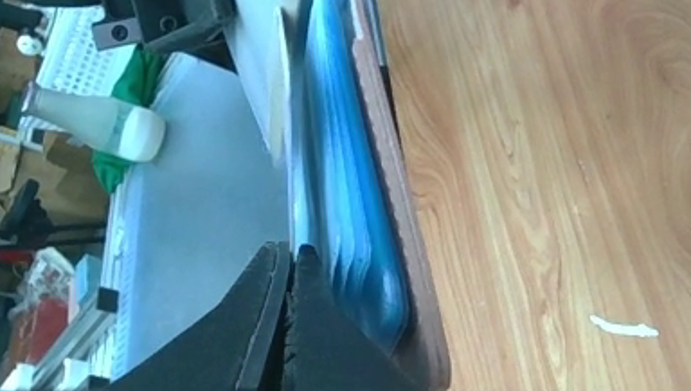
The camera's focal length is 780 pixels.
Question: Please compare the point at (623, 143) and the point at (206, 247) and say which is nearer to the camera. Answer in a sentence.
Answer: Comparing the point at (623, 143) and the point at (206, 247), the smaller distance from the camera belongs to the point at (623, 143).

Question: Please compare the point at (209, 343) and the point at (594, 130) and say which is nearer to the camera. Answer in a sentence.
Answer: Comparing the point at (209, 343) and the point at (594, 130), the smaller distance from the camera belongs to the point at (209, 343).

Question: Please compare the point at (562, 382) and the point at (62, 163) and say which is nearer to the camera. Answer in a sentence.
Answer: Comparing the point at (562, 382) and the point at (62, 163), the smaller distance from the camera belongs to the point at (562, 382).

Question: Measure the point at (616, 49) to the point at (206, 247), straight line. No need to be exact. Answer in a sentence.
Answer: The straight-line distance between the point at (616, 49) and the point at (206, 247) is 464 mm.

